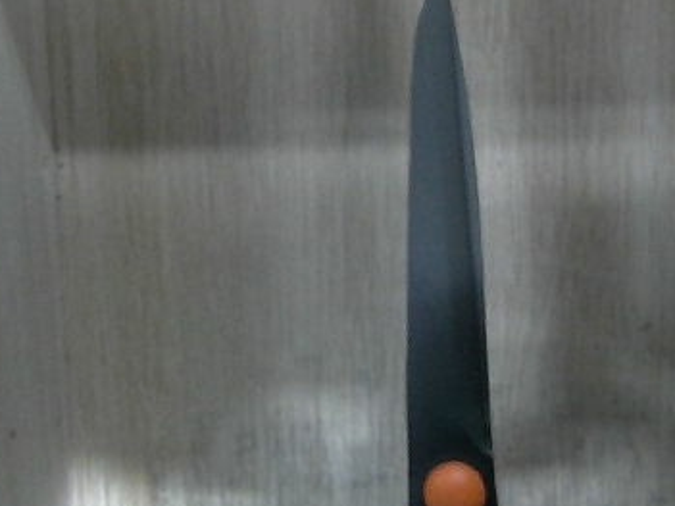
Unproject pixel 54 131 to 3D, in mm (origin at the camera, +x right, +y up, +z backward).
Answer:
(-51, 22, -166)

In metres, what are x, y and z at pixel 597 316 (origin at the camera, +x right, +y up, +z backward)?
(0.050, -0.012, -0.168)

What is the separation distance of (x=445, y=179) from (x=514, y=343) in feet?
0.143

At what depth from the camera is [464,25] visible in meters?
0.165

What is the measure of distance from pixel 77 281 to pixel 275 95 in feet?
0.166

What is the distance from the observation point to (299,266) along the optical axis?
0.168 meters

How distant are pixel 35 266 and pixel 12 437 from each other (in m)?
0.030

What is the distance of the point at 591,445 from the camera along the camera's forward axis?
0.170 meters

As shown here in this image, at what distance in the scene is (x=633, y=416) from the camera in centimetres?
17.0

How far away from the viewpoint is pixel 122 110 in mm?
166

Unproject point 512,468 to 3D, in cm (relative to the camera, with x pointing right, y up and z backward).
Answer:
(3.4, -4.2, -17.1)

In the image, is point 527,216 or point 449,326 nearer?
point 449,326

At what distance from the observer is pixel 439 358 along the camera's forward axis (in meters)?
0.140

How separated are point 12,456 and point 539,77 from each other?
0.113 meters

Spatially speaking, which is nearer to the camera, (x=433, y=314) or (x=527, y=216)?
(x=433, y=314)

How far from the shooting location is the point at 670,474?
0.559 feet

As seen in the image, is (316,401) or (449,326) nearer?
(449,326)

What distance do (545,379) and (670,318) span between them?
1.05 inches

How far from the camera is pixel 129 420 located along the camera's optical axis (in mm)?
172

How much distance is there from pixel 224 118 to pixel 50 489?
74mm

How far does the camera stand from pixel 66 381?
0.170m
